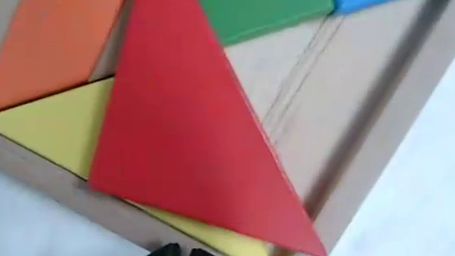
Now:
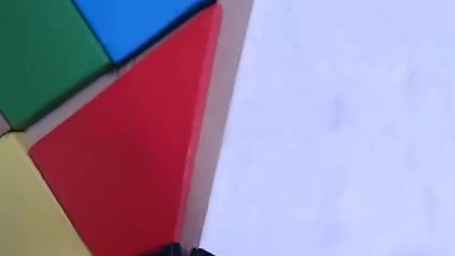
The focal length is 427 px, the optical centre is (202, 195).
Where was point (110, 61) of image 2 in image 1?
[334, 7]
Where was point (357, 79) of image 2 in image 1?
out of view
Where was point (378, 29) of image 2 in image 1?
out of view
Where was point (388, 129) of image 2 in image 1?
out of view
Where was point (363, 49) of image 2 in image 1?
out of view
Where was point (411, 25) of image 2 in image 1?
out of view
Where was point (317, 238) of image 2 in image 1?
out of view
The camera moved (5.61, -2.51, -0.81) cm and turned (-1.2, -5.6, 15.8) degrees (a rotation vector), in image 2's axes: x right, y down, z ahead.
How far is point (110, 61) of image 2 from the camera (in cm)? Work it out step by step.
Same point in image 1: (334, 7)
Lens distortion: small
With the camera's turn undone = (334, 7) rotated by (1.2, 5.6, -15.8) degrees = (322, -45)
Disparity in x = 322 − 110 = 212 px
Pixels from centre = 322 − 202 = 120 px
Depth = (focal length × move right − pixels from centre × move ahead) ÷ disparity = (427 × 5.61 − 120 × (-0.81)) ÷ 212 = (2395.47 − (-97.2)) ÷ 212 = 2492.67 ÷ 212 = 11.8 cm
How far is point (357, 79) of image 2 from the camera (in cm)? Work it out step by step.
Same point in image 1: out of view, so can't triangulate
Depth by eye ≈ 12.2 cm
